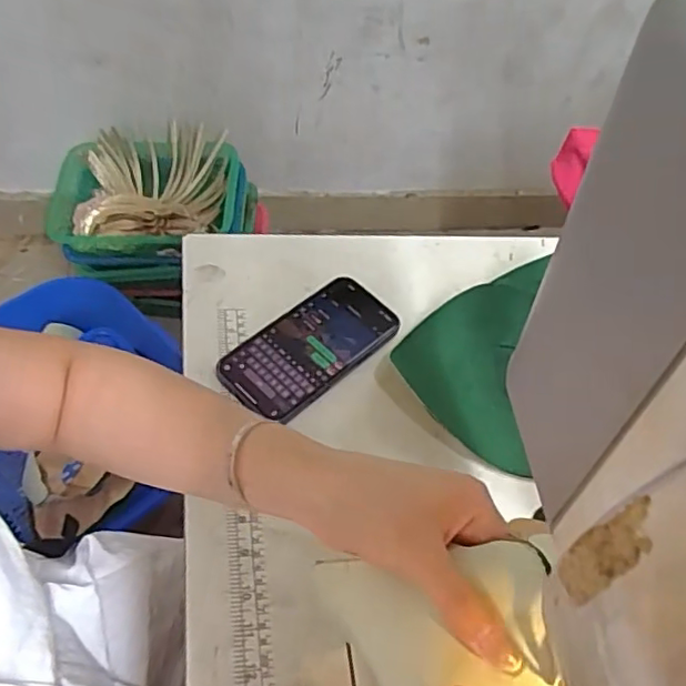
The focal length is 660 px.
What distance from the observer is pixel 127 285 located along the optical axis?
1402 mm

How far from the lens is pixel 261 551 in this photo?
18.81 inches

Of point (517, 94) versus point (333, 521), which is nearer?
point (333, 521)

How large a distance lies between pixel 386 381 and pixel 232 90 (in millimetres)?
1106

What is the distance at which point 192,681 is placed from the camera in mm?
424

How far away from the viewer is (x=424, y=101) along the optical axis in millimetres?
1560

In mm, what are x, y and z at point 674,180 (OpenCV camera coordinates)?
(73, -36, 146)

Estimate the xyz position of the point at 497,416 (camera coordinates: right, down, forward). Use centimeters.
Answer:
(13.7, 6.5, 58.1)

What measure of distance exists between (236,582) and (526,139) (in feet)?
4.97

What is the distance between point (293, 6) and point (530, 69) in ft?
1.90

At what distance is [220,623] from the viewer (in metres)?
0.45

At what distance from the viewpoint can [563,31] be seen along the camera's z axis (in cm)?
146.3

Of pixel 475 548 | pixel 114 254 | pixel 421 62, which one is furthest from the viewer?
pixel 421 62

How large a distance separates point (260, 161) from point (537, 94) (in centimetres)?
68.9

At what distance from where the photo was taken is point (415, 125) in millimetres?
1610

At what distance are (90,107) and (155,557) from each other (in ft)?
3.96

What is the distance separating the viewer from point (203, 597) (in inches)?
17.94

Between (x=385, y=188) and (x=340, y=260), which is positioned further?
(x=385, y=188)

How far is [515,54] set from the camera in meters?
1.50

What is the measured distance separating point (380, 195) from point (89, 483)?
3.472 feet

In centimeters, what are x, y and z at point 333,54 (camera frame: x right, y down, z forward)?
(-2.0, -61.6, 141.1)

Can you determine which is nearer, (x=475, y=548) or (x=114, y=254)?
(x=475, y=548)

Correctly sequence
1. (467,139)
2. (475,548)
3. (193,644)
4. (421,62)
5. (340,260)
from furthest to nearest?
1. (467,139)
2. (421,62)
3. (340,260)
4. (193,644)
5. (475,548)
